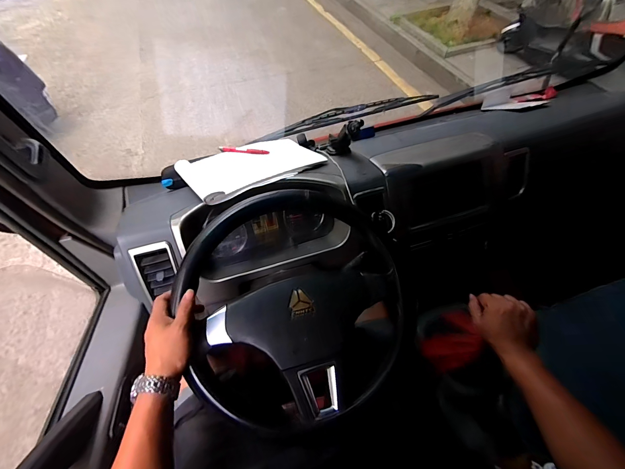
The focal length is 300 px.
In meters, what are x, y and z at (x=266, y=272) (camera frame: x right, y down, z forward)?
(-0.106, 0.087, 0.698)

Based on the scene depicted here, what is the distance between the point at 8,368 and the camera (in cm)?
196.8

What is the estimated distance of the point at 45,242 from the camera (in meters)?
0.593

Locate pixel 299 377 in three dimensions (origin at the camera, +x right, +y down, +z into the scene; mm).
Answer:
(-21, 227, 480)

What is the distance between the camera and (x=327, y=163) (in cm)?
73.6

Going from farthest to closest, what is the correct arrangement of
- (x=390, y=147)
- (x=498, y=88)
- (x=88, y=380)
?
(x=498, y=88), (x=390, y=147), (x=88, y=380)

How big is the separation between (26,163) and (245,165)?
1.297 feet

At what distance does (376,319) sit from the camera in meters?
0.681

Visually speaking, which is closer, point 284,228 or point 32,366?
point 284,228

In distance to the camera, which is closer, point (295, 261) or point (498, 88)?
point (295, 261)

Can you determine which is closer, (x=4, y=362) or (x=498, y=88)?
(x=498, y=88)

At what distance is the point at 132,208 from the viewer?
714 millimetres

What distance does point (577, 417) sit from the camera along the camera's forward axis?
43.3 cm

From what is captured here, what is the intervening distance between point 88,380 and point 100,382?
3.1 cm

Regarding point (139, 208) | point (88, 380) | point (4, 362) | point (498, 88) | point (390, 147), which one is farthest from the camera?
point (4, 362)

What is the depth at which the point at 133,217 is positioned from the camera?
0.644 m

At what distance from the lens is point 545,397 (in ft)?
1.544

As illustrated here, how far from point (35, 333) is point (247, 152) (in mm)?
2411

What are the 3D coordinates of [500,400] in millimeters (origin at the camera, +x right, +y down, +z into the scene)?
(433, 382, 695)

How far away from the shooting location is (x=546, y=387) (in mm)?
480

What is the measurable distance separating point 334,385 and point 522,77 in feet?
3.786

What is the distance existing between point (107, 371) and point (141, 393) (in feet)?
0.732

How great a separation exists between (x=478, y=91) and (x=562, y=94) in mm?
327
